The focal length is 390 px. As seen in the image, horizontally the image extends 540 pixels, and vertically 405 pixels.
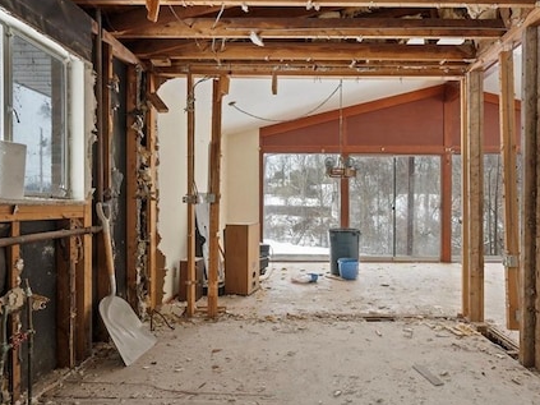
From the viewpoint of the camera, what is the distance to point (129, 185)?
3.34 metres

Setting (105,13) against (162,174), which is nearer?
(105,13)

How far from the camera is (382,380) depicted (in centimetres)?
220

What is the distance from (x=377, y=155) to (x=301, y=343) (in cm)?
507

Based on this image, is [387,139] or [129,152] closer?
[129,152]

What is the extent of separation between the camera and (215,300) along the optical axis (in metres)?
3.55

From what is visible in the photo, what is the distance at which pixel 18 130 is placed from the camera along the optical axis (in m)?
2.18

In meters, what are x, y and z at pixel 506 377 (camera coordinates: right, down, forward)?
(1.41, 1.04, 2.17)

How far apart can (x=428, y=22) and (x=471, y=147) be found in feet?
3.79

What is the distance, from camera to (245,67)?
3.67 m

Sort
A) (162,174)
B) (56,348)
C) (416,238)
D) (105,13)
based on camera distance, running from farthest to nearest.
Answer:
1. (416,238)
2. (162,174)
3. (105,13)
4. (56,348)

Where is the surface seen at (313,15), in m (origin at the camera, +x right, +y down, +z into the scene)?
(0.33, -1.38, 2.93)

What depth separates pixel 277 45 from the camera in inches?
131

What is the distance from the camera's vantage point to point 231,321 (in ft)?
11.4

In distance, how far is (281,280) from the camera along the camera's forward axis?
535 cm

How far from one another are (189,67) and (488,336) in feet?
11.4

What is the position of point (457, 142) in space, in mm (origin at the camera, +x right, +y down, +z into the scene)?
(3514, -1117, 7006)

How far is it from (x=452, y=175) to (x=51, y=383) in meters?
6.76

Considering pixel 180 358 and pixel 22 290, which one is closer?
pixel 22 290

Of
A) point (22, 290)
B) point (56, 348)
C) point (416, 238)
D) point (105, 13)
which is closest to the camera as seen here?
point (22, 290)

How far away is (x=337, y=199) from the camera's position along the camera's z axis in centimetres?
726

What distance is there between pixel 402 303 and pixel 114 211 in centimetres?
290

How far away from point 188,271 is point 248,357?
131 centimetres
